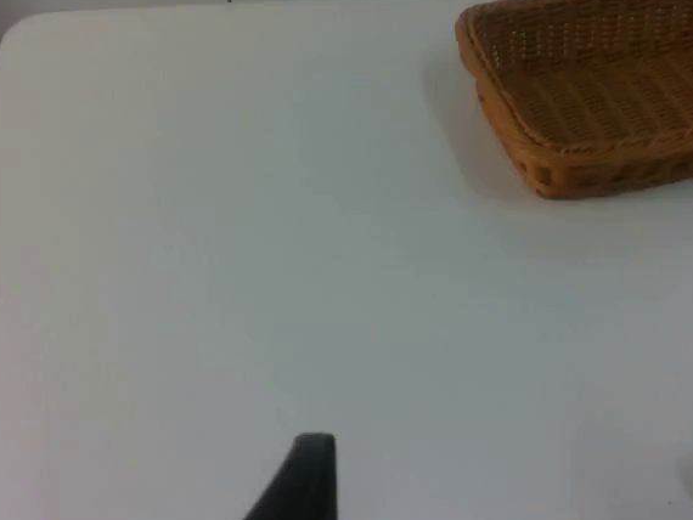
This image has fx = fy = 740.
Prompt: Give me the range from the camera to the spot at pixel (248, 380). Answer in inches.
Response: About 18.1 inches

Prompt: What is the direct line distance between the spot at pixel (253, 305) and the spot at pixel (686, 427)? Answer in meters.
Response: About 0.275 meters

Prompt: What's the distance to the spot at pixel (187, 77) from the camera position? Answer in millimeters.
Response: About 669 millimeters

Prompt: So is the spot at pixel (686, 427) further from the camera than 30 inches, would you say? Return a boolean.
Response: False

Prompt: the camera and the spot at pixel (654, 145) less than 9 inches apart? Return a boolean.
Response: False

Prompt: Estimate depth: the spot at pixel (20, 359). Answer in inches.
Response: About 18.7 inches

